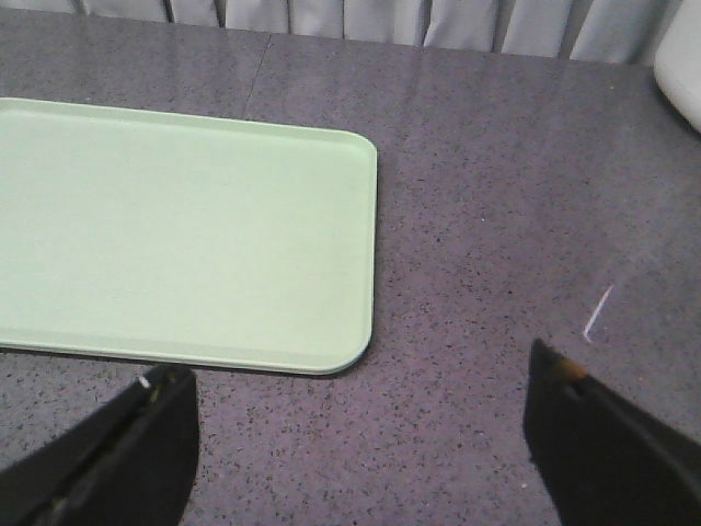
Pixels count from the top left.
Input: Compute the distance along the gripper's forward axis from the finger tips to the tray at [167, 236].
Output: 28.4 cm
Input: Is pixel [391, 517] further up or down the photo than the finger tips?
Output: Down
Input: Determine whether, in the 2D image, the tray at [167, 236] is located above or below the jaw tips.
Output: Above
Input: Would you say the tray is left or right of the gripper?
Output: Left
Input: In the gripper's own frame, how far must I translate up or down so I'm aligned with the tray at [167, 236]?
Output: 6.1 cm down
